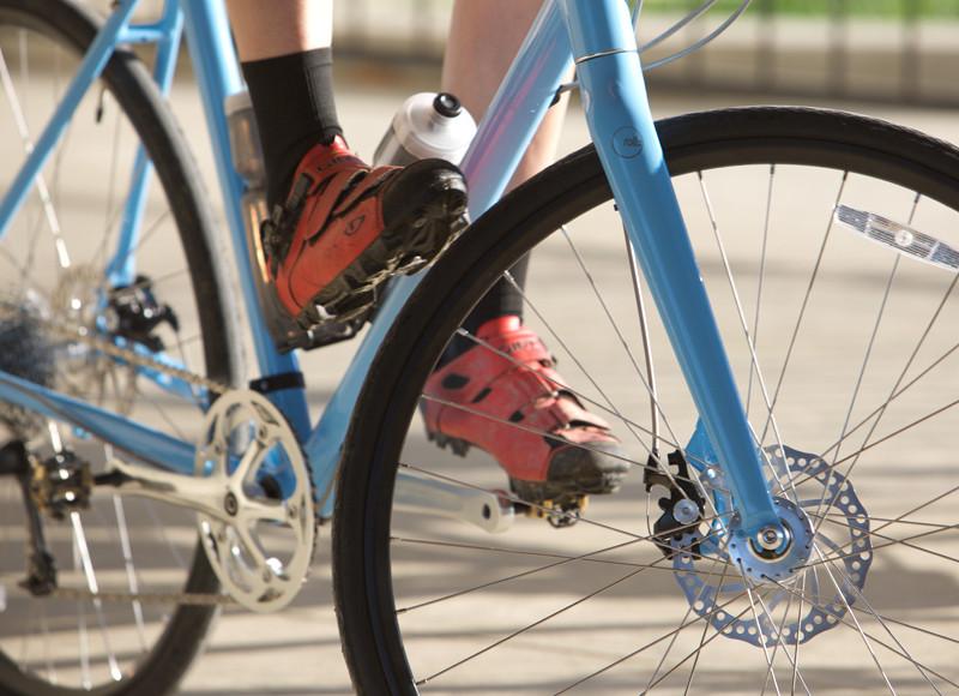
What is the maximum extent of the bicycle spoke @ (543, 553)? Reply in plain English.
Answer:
0.28 m, roughly.
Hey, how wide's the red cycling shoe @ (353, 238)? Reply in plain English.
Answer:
roughly 0.12 m
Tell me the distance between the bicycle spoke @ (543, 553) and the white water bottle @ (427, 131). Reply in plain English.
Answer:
Roughly 0.37 m in a straight line.
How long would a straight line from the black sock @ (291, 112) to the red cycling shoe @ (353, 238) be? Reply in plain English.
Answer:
0.17 m or so.
